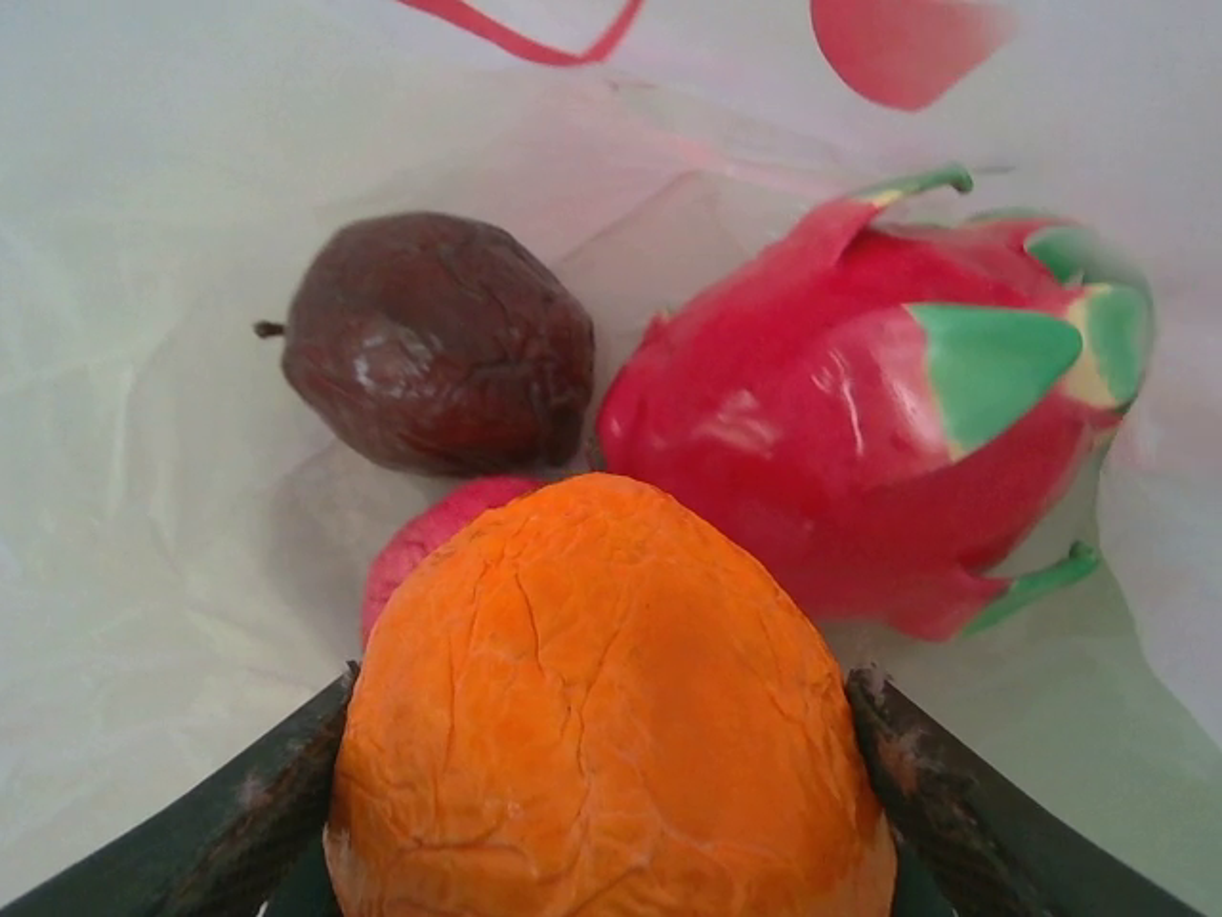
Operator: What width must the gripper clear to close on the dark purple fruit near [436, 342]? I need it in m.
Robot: 0.080 m
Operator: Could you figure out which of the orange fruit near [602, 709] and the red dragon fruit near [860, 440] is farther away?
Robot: the red dragon fruit
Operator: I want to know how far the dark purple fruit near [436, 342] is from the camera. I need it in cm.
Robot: 18.1 cm
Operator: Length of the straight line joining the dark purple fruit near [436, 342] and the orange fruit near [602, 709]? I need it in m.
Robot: 0.131 m
